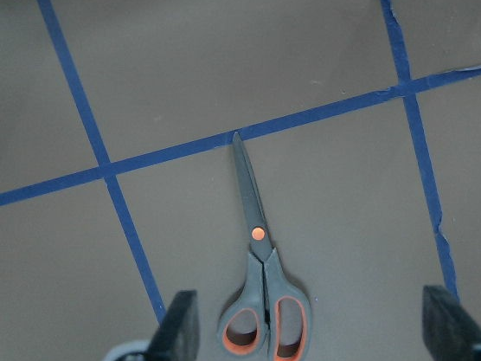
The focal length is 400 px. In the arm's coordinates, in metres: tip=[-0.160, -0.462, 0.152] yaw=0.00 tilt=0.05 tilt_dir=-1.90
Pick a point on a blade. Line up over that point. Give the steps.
Blade: at (254, 215)
Going straight down, the gripper lands at: (298, 199)
Gap right in the picture: about -0.035 m
Gap up in the picture: about -0.012 m
Picture right, in the arm's axes = (cos(yaw), sin(yaw)) = (cos(0.00), sin(0.00)) = (1.000, 0.000)
Picture up, in the arm's axes = (-sin(yaw), cos(yaw)) = (0.000, 1.000)
Move = gap right * picture right + gap up * picture up = -0.035 * (1.000, 0.000) + (-0.012) * (0.000, 1.000) = (-0.035, -0.012) m
Target = tip + move = (-0.160, -0.462) + (-0.035, -0.012) = (-0.195, -0.474) m
Distance to move = sqrt((-0.035)^2 + (-0.012)^2) = 0.037 m
Already lined up (within 0.02 m)? 0.037 >= 0.02, so no
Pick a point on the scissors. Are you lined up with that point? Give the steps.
Scissors: at (268, 288)
Going straight down, the gripper lands at: (298, 199)
Gap right in the picture: about -0.026 m
Gap up in the picture: about -0.071 m
Picture right, in the arm's axes = (cos(yaw), sin(yaw)) = (cos(0.00), sin(0.00)) = (1.000, 0.000)
Picture up, in the arm's axes = (-sin(yaw), cos(yaw)) = (0.000, 1.000)
Move = gap right * picture right + gap up * picture up = -0.026 * (1.000, 0.000) + (-0.071) * (0.000, 1.000) = (-0.026, -0.071) m
Target = tip + move = (-0.160, -0.462) + (-0.026, -0.071) = (-0.186, -0.533) m
Distance to move = sqrt((-0.026)^2 + (-0.071)^2) = 0.076 m
Lined up (within 0.02 m)? 0.076 >= 0.02, so no
